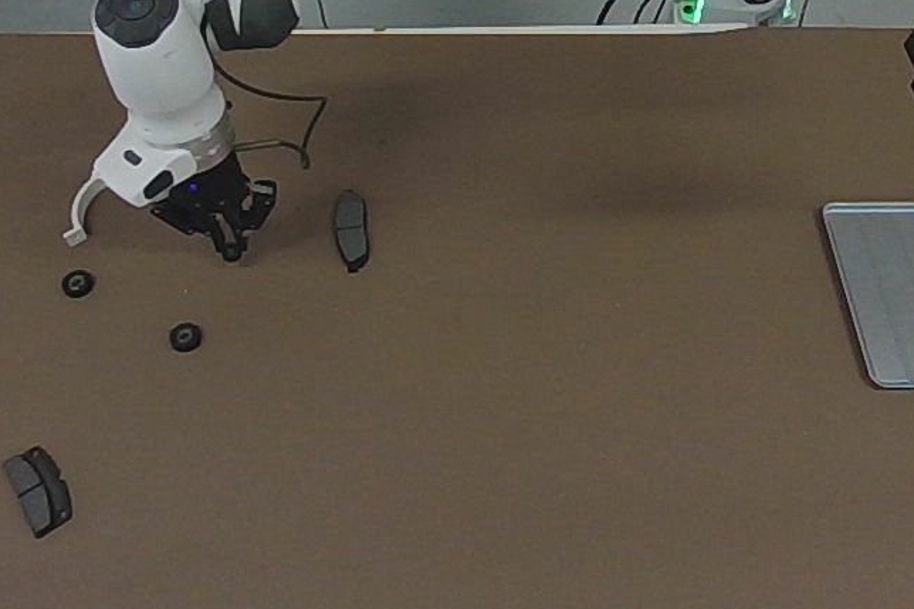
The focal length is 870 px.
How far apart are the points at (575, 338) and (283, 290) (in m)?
0.34
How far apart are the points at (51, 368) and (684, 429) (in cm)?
67.4
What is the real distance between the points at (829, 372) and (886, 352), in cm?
6.9
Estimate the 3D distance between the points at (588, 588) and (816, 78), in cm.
74.4
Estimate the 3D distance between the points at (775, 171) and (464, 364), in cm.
47.2
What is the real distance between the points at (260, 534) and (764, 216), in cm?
67.2
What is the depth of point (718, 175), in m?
1.10
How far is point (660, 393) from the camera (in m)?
0.93
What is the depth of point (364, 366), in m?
0.94
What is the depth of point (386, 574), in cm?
81.6
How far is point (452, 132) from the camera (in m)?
1.14
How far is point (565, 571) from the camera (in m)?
0.82
